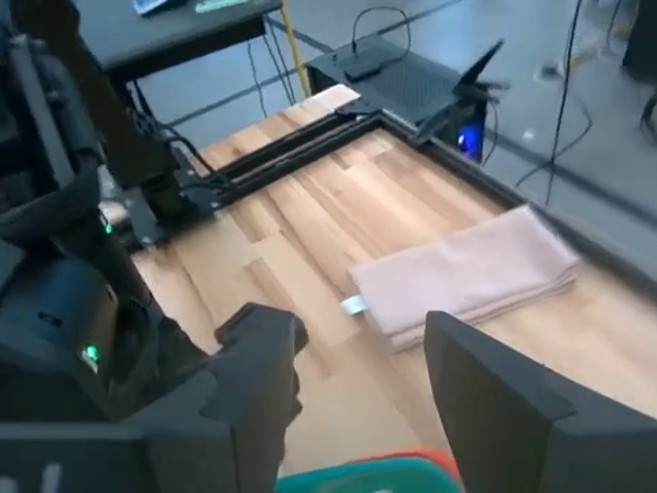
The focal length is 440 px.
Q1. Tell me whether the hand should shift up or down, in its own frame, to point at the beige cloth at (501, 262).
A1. down

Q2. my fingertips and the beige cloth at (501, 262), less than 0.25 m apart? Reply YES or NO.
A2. NO

